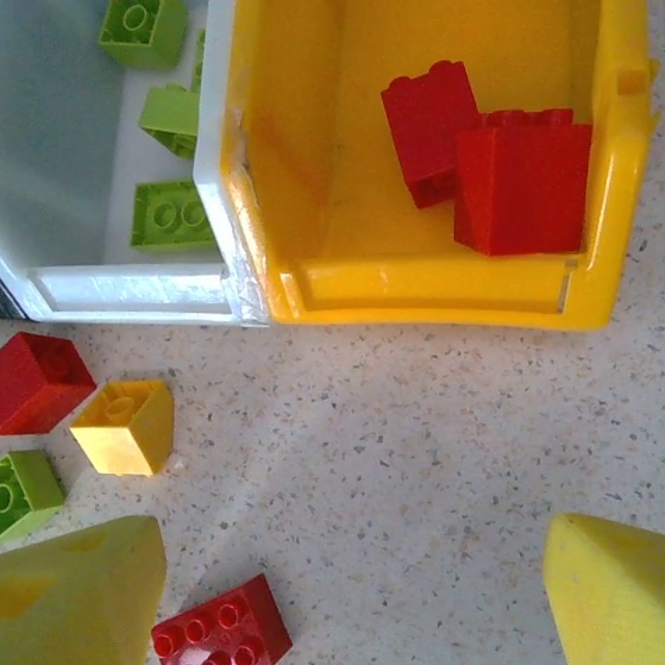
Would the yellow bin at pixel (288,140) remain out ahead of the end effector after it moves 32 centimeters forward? No
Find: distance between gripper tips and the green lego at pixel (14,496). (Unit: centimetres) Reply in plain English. The green lego at pixel (14,496) lies roughly 22.3 centimeters from the fingertips.
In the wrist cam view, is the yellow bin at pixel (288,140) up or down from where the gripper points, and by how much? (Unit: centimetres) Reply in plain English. For the arm to point straight at the yellow bin at pixel (288,140), its up/down shift in the gripper's own frame is 5.0 centimeters up.
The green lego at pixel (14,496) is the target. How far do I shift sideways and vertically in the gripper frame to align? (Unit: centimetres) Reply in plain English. Aligning the claw with the green lego at pixel (14,496) in gripper coordinates takes 15.4 centimeters left and 10.3 centimeters down.
